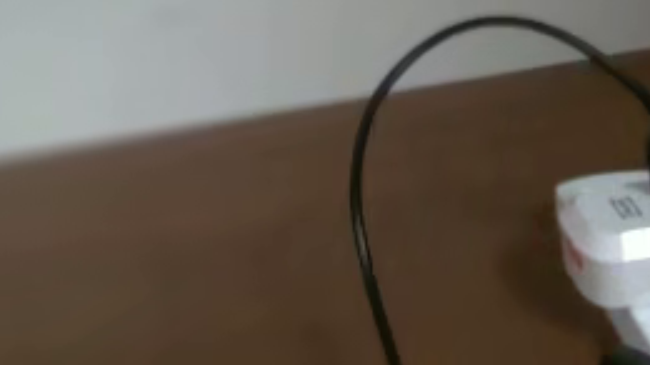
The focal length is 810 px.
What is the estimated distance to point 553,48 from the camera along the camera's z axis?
0.634 metres

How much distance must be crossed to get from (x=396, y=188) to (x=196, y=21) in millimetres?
203

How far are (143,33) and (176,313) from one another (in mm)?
249

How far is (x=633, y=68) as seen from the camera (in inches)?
24.25

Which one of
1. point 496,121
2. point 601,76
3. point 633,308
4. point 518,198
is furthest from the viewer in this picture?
point 601,76

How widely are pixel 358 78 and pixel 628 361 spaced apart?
0.546 metres

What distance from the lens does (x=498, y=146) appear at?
1.798 ft

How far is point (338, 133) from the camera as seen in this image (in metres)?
0.595

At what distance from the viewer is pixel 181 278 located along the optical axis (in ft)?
1.538

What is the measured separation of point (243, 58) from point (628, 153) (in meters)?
0.273

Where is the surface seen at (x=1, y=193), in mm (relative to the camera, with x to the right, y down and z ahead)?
(-244, 10, 590)

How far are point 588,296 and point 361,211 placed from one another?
15.5 centimetres

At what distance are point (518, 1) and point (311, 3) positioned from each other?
152 mm

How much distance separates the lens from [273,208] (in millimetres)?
519

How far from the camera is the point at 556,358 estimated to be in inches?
15.02

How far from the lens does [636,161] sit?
1.673ft

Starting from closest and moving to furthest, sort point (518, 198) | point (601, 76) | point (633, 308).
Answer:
point (633, 308) < point (518, 198) < point (601, 76)

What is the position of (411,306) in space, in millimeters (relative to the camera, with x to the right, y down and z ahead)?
(41, 60, 425)

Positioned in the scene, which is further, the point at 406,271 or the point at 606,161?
the point at 606,161

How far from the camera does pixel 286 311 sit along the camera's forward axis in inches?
17.04

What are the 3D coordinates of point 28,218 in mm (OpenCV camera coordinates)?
(-208, 26, 554)

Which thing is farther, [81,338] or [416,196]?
[416,196]

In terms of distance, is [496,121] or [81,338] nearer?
[81,338]
